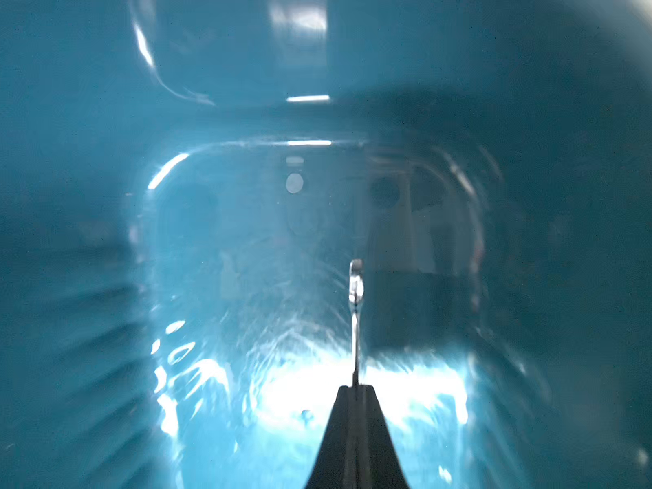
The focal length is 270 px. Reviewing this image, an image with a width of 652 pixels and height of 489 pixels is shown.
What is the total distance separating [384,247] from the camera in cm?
10.2

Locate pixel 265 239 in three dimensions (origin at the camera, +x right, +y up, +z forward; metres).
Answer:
(-0.023, 0.002, 0.109)

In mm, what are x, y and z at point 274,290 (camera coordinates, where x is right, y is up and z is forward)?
(-20, -17, 114)

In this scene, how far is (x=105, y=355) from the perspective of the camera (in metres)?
0.116

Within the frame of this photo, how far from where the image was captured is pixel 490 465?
0.345ft

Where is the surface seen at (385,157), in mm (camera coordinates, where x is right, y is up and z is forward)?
(22, 29, 95)

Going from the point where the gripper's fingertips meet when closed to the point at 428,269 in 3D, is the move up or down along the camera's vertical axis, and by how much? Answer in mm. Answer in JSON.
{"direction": "up", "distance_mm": 41}

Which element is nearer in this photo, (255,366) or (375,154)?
(375,154)

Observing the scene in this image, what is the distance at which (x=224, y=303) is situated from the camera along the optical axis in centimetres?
11.8

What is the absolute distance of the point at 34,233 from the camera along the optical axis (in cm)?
8.4

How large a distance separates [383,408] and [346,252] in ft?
0.214

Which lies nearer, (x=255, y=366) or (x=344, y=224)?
(x=344, y=224)

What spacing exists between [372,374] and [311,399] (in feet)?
0.098

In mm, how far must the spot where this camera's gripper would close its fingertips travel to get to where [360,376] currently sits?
20

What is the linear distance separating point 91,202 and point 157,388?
0.275 ft

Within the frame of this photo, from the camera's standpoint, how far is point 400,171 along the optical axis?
0.096 meters

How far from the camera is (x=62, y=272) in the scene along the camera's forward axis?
0.096 metres

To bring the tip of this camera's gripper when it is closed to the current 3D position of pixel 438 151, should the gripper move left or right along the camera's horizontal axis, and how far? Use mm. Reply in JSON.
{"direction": "right", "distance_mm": 30}

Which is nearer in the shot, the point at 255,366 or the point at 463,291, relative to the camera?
the point at 463,291

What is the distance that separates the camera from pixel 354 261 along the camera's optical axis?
0.345ft

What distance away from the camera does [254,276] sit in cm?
11.3

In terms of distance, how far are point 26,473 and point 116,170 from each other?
100mm

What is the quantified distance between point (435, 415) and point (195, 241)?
4.67 inches

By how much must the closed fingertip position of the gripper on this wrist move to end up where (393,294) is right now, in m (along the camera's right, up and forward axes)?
(0.017, 0.032, 0.010)

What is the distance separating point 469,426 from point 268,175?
12.4 centimetres
